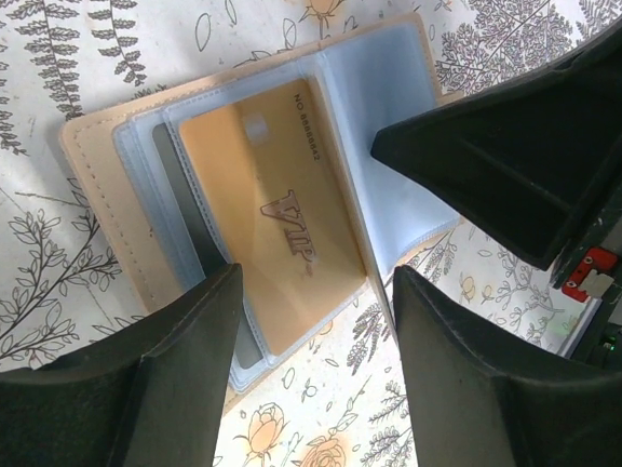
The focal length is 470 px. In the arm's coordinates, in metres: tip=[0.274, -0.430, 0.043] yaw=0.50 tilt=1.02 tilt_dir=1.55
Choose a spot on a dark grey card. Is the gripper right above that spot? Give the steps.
Dark grey card: at (187, 208)
Going straight down, the gripper lands at: (269, 260)
Offset right in the picture ~ -0.032 m
Offset up in the picture ~ 0.019 m
Picture right, in the arm's axes = (cos(yaw), sin(yaw)) = (cos(0.50), sin(0.50)) = (0.878, 0.479)
Picture up, in the arm's axes = (-sin(yaw), cos(yaw)) = (-0.479, 0.878)
Move = offset right * picture right + offset up * picture up = -0.032 * (0.878, 0.479) + 0.019 * (-0.479, 0.878) = (-0.037, 0.001) m
Target = tip + move = (0.274, -0.430) + (-0.037, 0.001) = (0.237, -0.429) m
Length of the move = sqrt((-0.037)**2 + 0.001**2) = 0.037 m
Lined up (within 0.02 m)? 0.037 >= 0.02, so no
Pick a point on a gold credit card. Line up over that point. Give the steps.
Gold credit card: at (281, 202)
Going straight down, the gripper lands at: (269, 260)
Offset right in the picture ~ 0.005 m
Offset up in the picture ~ 0.021 m
Picture right, in the arm's axes = (cos(yaw), sin(yaw)) = (cos(0.50), sin(0.50)) = (0.878, 0.479)
Picture up, in the arm's axes = (-sin(yaw), cos(yaw)) = (-0.479, 0.878)
Move = offset right * picture right + offset up * picture up = 0.005 * (0.878, 0.479) + 0.021 * (-0.479, 0.878) = (-0.006, 0.021) m
Target = tip + move = (0.274, -0.430) + (-0.006, 0.021) = (0.268, -0.409) m
Length of the move = sqrt((-0.006)**2 + 0.021**2) = 0.022 m
Lined up before the move (within 0.02 m)? 0.022 >= 0.02, so no
